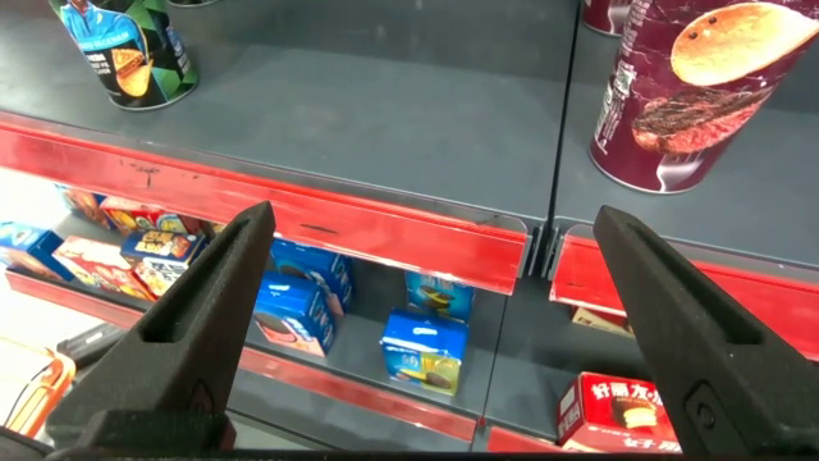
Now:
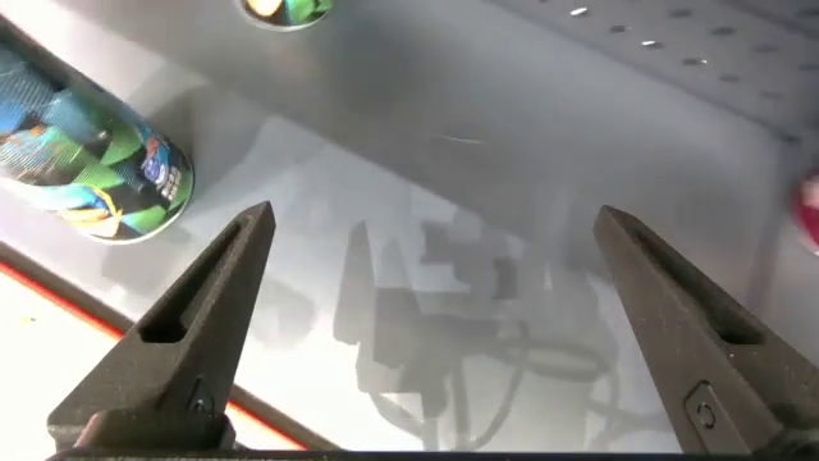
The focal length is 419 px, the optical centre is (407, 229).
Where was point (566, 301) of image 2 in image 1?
[439, 71]
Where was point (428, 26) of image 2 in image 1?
out of view
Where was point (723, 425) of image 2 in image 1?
on the gripper
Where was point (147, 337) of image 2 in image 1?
on the gripper
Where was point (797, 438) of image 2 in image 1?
on the gripper
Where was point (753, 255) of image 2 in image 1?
[572, 28]
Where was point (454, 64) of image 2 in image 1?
out of view
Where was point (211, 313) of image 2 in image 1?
on the gripper
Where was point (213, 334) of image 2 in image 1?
on the gripper
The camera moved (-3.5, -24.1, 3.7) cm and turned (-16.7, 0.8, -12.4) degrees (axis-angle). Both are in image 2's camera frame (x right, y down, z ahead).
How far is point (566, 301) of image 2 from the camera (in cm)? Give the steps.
Match in image 1: (439, 71)
Lens distortion: small
Without the rotation = (439, 71) rotated by (16.7, -0.8, 12.4) degrees = (492, -77)
Parallax in y = -77 - 301 = -378 px
Pixels from centre = -77 - 229 = -306 px
Depth = (focal length * move down - pixels from centre * move ahead) / parallax = (419 * (-24.1) - (-306) * 3.7) / (-378) = (-10097.9 - (-1132.2)) / (-378) = -8965.7 / (-378) = 23.7 cm
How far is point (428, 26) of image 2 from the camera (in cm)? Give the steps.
Match in image 1: out of view, so can't triangulate
Estimated depth: about 29.0 cm
